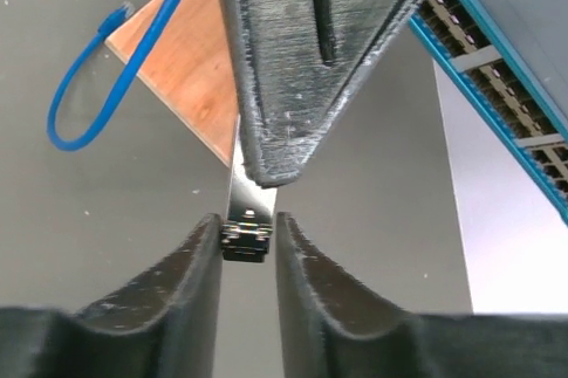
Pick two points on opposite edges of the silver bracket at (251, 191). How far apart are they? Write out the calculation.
True size ≈ 1.4 cm
Edges: (230, 189), (275, 194)
Size in pixels = √((275 − 230)² + (194 − 189)²) = 45 px
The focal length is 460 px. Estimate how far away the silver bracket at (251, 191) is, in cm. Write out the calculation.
Depth = focal length × true size / size in pixels = 460 × 1.4 / 45 = 14.3 cm
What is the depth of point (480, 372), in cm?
3.2
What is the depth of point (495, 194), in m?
0.607
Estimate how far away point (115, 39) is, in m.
0.430
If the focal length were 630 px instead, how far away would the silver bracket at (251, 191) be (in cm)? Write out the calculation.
Depth = focal length × true size / size in pixels = 630 × 1.4 / 45 = 19.6 cm
